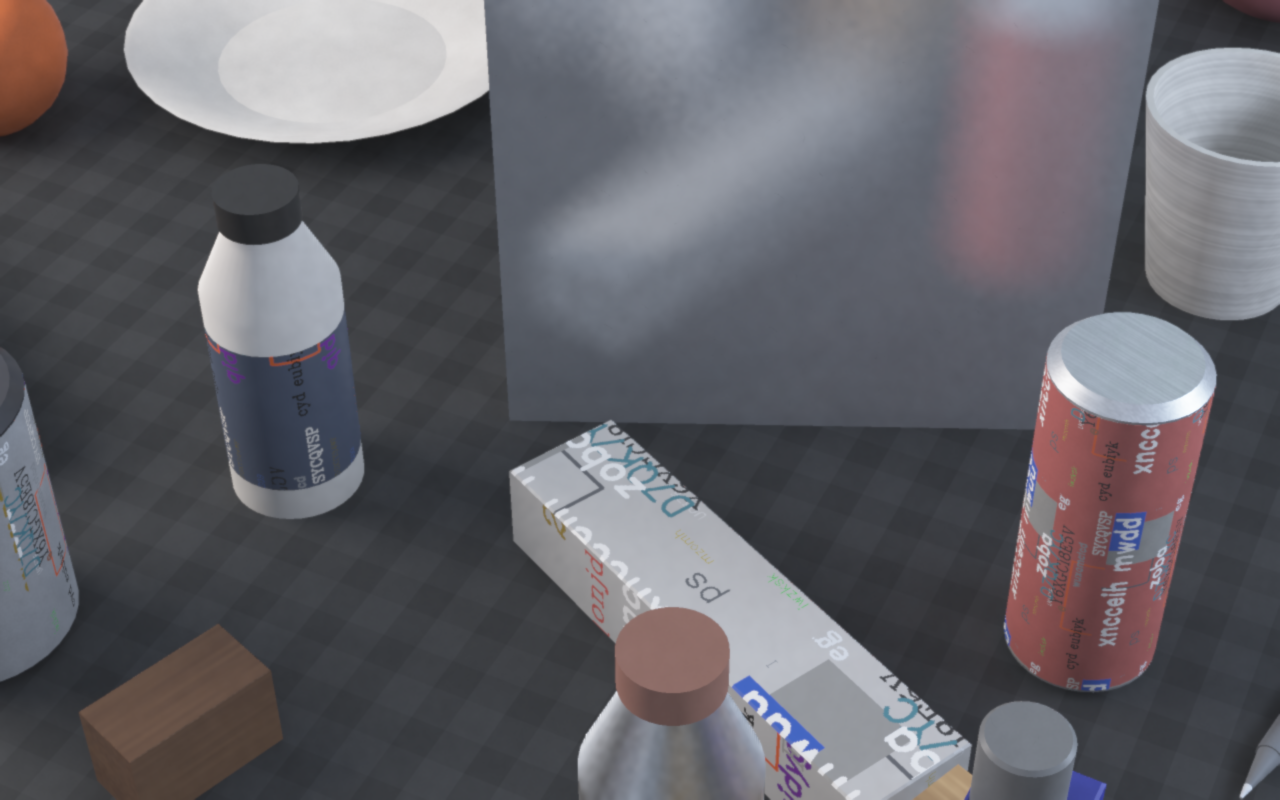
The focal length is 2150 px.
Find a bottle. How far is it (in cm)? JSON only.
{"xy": [279, 350], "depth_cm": 76.1}
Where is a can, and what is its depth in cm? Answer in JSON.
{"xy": [1106, 498], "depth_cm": 68.3}
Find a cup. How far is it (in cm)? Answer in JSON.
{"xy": [1211, 192], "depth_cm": 85.2}
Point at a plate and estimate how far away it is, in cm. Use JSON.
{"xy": [309, 64], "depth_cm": 104.5}
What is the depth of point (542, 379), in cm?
84.2
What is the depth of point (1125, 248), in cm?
93.9
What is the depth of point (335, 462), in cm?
80.7
